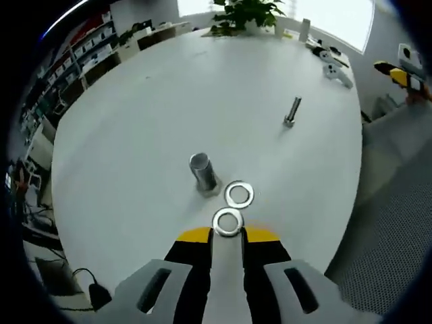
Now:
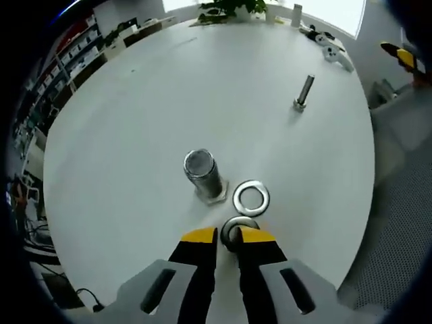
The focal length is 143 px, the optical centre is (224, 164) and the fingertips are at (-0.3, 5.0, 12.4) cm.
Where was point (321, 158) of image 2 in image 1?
[305, 167]
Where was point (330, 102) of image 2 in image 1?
[322, 118]
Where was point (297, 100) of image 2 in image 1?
[287, 117]
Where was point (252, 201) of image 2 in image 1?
[240, 197]
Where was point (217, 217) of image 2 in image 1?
[211, 207]
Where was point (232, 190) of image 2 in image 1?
[224, 187]
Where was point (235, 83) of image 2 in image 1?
[237, 98]
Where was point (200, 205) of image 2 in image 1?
[199, 197]
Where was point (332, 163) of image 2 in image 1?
[315, 173]
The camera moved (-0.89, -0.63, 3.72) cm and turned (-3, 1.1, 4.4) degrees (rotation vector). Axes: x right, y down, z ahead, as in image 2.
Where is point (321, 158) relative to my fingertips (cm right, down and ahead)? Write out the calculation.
Same point in image 1: (305, 167)
Lens distortion: too large to triangulate
Depth by eye ≈ 14.7 cm
Right of the camera ≈ 11.9 cm
Down from the camera ≈ -0.8 cm
Offset = (right, down, depth) − fingertips = (11.9, -0.8, 14.7) − (-0.3, 5.0, 12.4) = (12.2, -5.8, 2.3) cm
If I closed now, would that point be between the fingertips? no
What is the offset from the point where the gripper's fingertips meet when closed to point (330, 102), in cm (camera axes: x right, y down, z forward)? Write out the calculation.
Same point in image 1: (322, 118)
Lens distortion: too large to triangulate
Depth by eye ≈ 19.1 cm
Right of the camera ≈ 19.3 cm
Down from the camera ≈ -11.4 cm
Offset = (right, down, depth) − fingertips = (19.3, -11.4, 19.1) − (-0.3, 5.0, 12.4) = (19.6, -16.4, 6.7) cm
If I closed now, would that point be between the fingertips? no
